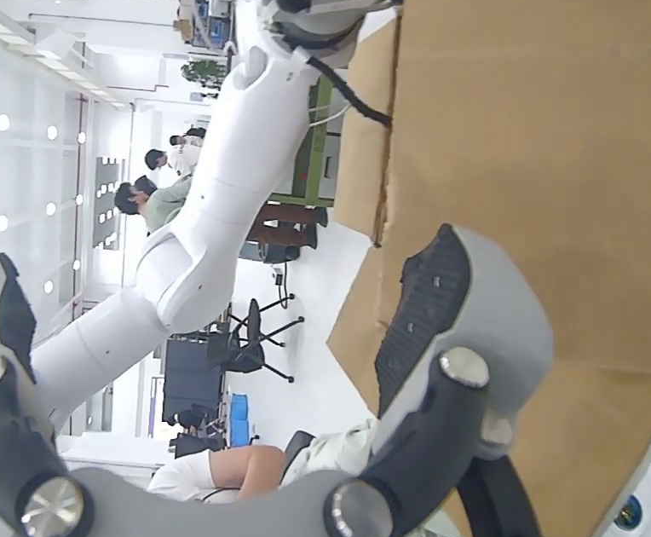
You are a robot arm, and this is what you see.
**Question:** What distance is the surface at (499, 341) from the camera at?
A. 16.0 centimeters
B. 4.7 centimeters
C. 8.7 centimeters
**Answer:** C. 8.7 centimeters

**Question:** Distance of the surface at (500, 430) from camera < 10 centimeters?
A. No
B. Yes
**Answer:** B. Yes

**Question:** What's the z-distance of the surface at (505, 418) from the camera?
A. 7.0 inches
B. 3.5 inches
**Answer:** B. 3.5 inches

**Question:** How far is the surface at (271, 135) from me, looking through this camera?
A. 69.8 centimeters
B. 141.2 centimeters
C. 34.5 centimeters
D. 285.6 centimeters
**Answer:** C. 34.5 centimeters

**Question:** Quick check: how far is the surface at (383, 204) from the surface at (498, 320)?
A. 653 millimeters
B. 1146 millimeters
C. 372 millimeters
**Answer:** C. 372 millimeters

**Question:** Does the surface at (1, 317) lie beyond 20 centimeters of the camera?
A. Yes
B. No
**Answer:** B. No

